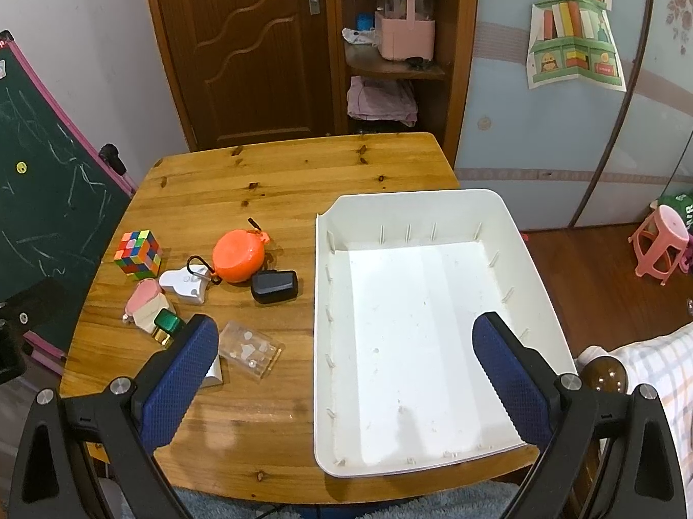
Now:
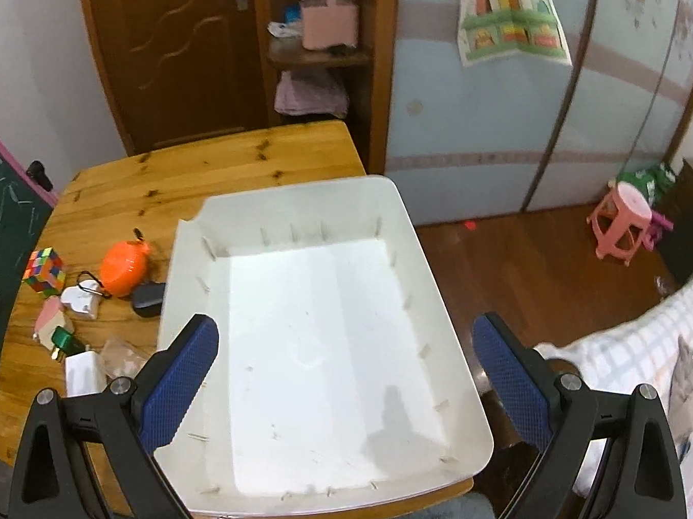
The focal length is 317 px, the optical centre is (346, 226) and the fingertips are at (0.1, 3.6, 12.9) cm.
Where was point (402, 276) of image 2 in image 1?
[501, 275]
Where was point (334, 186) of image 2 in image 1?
[449, 194]
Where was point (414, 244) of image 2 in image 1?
[519, 247]
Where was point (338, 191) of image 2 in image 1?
[451, 198]
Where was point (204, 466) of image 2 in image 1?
[333, 441]
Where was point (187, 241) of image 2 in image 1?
[320, 233]
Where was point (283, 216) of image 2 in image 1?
[401, 217]
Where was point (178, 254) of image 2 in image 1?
[318, 245]
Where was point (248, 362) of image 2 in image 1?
[374, 345]
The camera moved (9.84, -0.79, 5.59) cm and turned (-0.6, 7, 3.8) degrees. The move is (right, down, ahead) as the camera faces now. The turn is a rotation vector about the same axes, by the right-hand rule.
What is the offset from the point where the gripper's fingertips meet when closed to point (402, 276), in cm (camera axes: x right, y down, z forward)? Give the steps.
Same point in image 1: (501, 275)
Lens distortion: too large to triangulate
Estimated depth ≈ 33.6 cm
Right of the camera ≈ 6.1 cm
Down from the camera ≈ 5.4 cm
From the fingertips = (right, down, depth) - fingertips = (6.1, 5.4, 33.6) - (0.1, 3.6, 12.9) = (6.0, 1.8, 20.7) cm
Between the fingers? no
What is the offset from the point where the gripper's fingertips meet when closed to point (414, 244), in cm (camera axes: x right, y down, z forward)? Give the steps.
Same point in image 1: (519, 247)
Lens distortion: too large to triangulate
Estimated depth ≈ 29.7 cm
Right of the camera = (x - centre x) * depth / focal length = (414 - 346) * 29.7 / 317 = 6.4 cm
Down from the camera = (y - centre y) * depth / focal length = (244 - 226) * 29.7 / 317 = 1.7 cm
From the fingertips = (right, down, depth) - fingertips = (6.4, 1.7, 29.7) - (0.1, 3.6, 12.9) = (6.3, -1.9, 16.8) cm
Between the fingers? no
